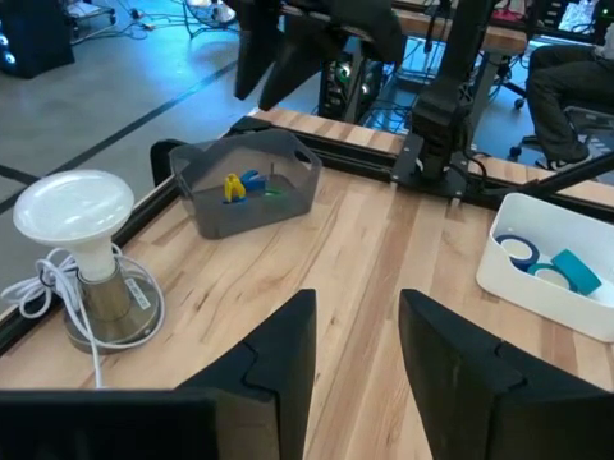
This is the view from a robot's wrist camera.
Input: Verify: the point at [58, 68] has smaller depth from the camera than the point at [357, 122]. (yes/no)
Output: no
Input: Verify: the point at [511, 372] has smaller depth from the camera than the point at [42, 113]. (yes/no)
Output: yes
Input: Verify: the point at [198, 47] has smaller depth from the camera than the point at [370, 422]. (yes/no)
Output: no
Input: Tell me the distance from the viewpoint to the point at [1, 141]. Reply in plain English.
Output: The point at [1, 141] appears at a camera distance of 2.34 m.
